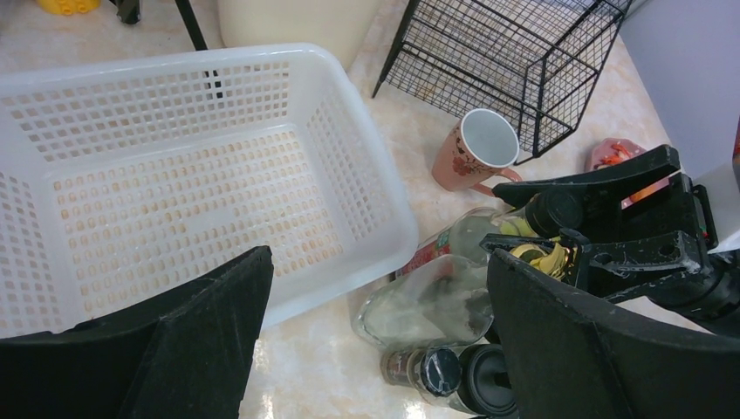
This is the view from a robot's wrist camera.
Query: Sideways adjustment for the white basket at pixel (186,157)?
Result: Left: 21.5 cm.
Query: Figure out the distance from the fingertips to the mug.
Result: Approx. 37.6 cm.
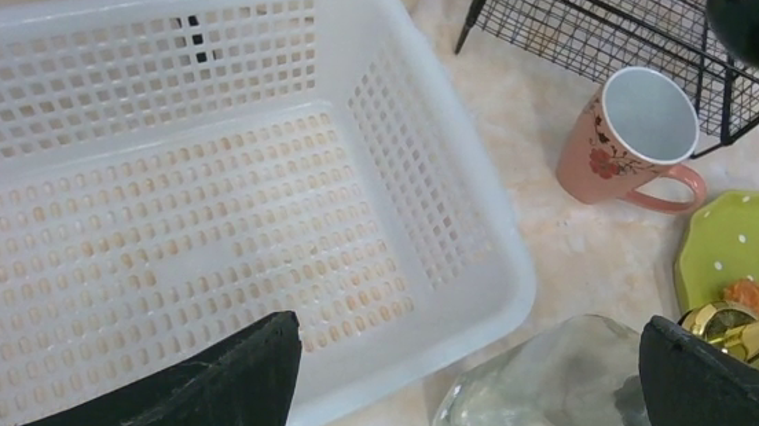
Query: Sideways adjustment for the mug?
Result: Right: 10.2 cm.
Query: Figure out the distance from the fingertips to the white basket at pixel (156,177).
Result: Approx. 33.7 cm.
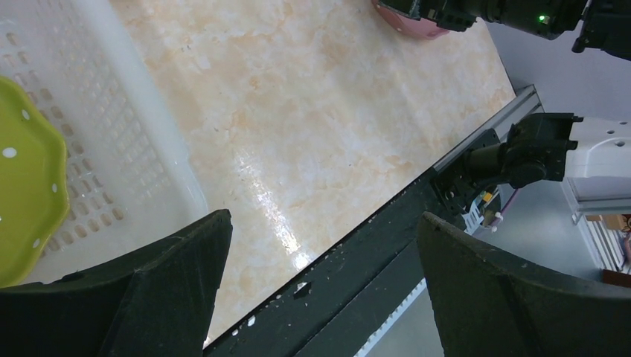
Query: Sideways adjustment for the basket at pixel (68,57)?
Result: Left: 18.6 cm.
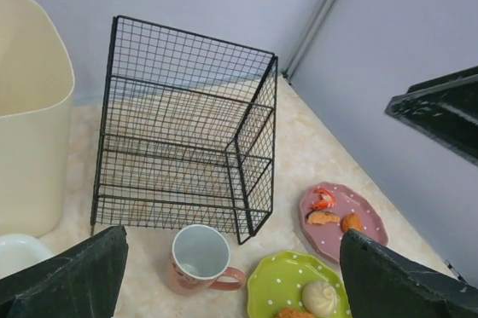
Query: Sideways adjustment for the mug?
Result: Left: 4.3 cm.
